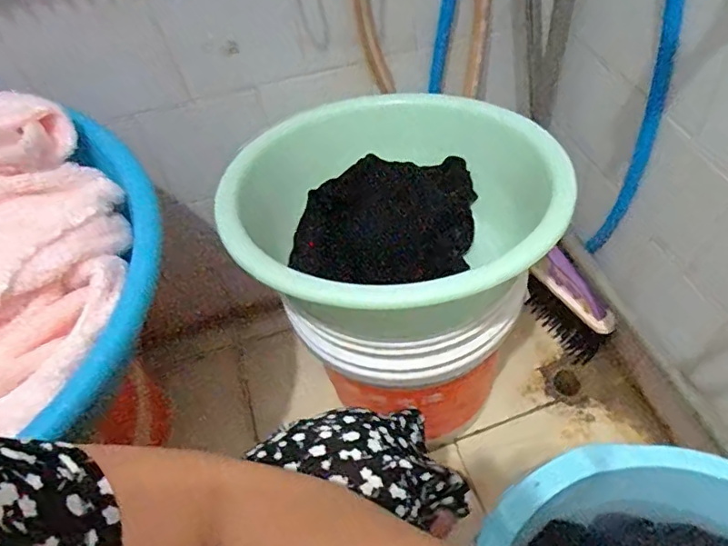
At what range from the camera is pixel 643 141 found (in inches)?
24.87

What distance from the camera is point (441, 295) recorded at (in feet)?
1.421

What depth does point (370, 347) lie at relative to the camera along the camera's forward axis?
0.563m

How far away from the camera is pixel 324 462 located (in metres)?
0.348

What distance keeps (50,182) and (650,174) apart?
2.141 ft

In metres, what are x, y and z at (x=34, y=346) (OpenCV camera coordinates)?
(-0.247, 0.056, 0.433)

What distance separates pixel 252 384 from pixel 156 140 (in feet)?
1.607

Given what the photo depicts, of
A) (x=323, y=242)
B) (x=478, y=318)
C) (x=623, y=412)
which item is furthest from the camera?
(x=623, y=412)

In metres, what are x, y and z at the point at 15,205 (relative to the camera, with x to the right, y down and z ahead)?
(-0.284, -0.056, 0.471)

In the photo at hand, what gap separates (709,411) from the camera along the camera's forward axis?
0.625 meters

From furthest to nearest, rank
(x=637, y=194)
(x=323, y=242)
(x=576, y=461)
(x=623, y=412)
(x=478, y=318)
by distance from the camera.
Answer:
(x=623, y=412)
(x=637, y=194)
(x=323, y=242)
(x=478, y=318)
(x=576, y=461)

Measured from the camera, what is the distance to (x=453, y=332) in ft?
1.781

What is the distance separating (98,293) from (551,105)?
633 mm

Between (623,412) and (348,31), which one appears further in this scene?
(623,412)

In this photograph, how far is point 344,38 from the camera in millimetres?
657

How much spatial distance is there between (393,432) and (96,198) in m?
0.331

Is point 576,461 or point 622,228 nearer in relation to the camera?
point 576,461

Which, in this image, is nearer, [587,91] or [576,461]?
[576,461]

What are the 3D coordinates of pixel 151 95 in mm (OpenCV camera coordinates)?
(-302, -255, 800)

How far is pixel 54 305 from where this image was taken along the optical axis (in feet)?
1.466

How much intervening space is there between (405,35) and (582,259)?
0.435 meters

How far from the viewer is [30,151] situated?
0.502 metres

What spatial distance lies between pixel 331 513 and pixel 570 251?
2.209 feet
